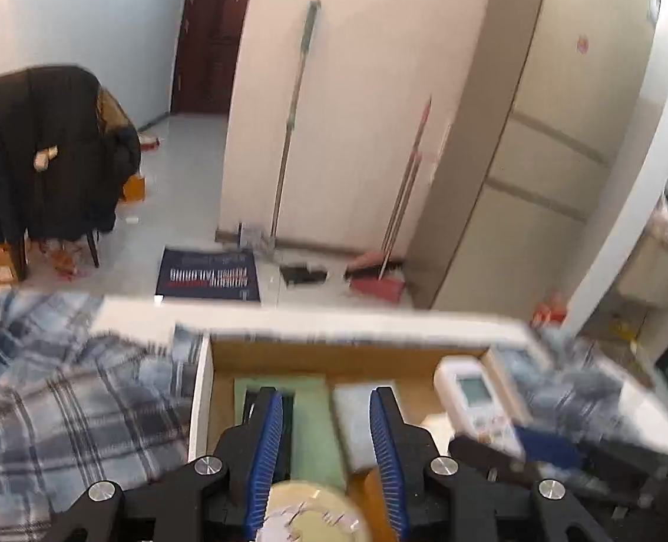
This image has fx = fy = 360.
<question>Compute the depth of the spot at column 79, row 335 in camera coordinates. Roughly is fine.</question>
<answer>around 24 centimetres</answer>
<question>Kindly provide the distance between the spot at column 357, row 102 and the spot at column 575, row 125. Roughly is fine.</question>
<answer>around 86 centimetres</answer>
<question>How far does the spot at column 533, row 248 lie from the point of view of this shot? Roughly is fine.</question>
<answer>around 125 centimetres</answer>
